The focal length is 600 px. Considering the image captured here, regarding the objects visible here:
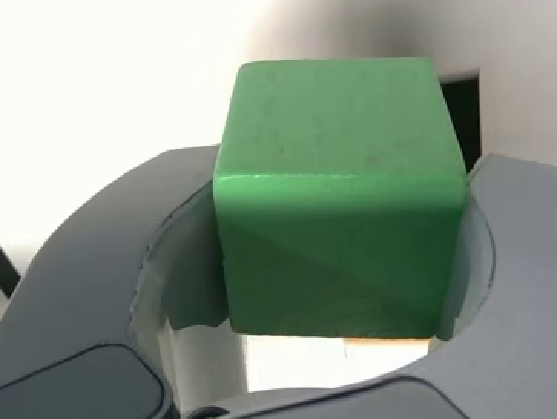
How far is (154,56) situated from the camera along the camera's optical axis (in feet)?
0.855

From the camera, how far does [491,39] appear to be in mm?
252

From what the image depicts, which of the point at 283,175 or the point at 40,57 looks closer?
the point at 283,175

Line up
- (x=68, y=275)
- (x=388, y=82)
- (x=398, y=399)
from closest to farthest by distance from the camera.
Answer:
(x=398, y=399) → (x=68, y=275) → (x=388, y=82)

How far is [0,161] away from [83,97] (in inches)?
2.56

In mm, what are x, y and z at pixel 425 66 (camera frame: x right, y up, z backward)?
(29, 28, -119)

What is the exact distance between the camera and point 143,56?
26.1 centimetres

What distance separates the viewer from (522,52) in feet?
0.839

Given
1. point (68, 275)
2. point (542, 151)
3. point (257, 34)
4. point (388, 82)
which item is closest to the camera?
point (68, 275)

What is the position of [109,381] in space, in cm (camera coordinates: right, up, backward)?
(-2.0, -2.0, -6.9)

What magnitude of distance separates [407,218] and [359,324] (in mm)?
25

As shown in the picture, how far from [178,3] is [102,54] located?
0.142 feet

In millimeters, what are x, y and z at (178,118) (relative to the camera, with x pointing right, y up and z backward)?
(-47, 43, -281)

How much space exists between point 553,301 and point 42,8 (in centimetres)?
24.1

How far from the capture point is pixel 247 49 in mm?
258

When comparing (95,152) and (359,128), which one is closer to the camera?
(359,128)

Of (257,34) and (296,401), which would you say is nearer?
(296,401)

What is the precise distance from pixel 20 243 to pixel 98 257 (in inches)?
11.00

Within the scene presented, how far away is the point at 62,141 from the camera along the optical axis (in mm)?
291

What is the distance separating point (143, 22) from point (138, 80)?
0.093 ft

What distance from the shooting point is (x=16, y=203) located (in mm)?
318

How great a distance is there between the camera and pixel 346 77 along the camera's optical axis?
11.7 cm

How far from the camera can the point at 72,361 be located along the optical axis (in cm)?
7.2
